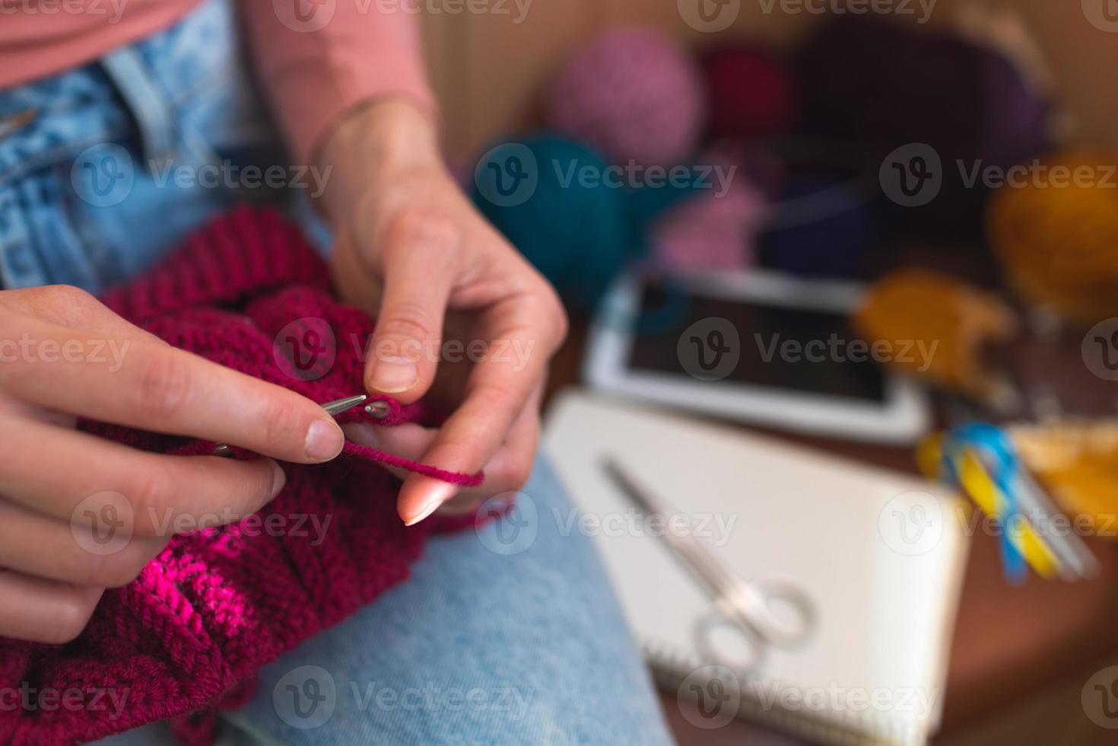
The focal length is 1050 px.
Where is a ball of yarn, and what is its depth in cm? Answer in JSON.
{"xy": [922, 107], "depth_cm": 67.7}
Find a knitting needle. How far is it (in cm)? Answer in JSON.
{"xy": [333, 412], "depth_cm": 35.7}
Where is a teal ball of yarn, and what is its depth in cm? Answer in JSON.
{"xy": [559, 212], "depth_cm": 63.4}
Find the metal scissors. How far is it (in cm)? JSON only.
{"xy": [728, 594], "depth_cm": 51.3}
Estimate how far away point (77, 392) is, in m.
0.317
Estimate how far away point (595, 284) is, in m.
0.663
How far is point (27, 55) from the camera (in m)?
0.402
